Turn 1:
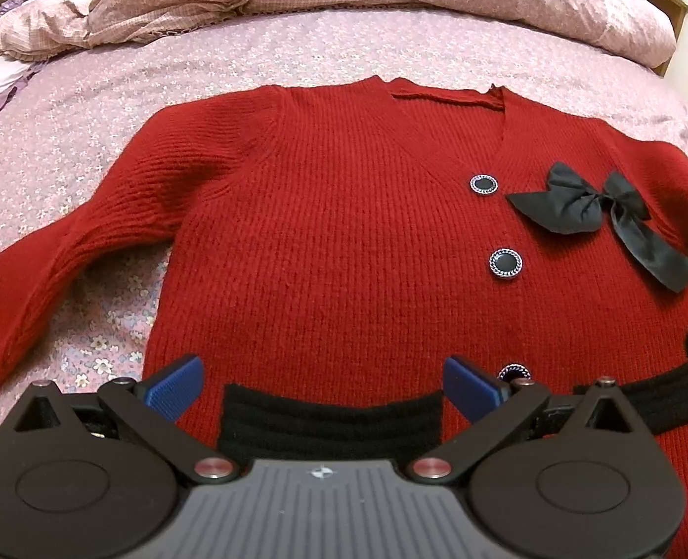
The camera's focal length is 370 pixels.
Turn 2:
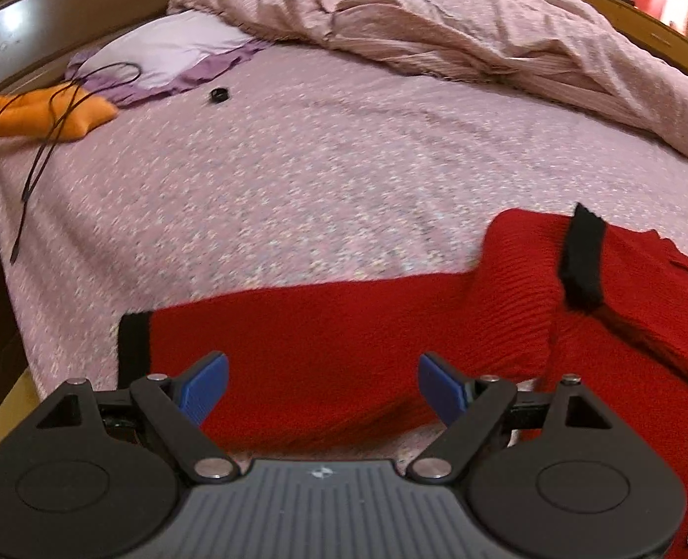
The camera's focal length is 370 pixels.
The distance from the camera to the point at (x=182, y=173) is 355 millimetres.
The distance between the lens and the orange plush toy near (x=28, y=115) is 375 millimetres.
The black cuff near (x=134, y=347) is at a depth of 251 millimetres.
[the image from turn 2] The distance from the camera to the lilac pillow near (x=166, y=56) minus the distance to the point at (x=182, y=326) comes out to 311 millimetres.
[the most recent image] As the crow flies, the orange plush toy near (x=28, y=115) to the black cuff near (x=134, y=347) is 469 millimetres.
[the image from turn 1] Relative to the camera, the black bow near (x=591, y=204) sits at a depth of 248 millimetres.
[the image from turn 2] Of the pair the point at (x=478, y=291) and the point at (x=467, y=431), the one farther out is the point at (x=478, y=291).
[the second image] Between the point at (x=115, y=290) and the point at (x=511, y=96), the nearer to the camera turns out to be the point at (x=115, y=290).
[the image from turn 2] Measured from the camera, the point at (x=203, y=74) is 547 millimetres away.
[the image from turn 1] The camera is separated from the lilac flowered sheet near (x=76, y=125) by 338 millimetres.
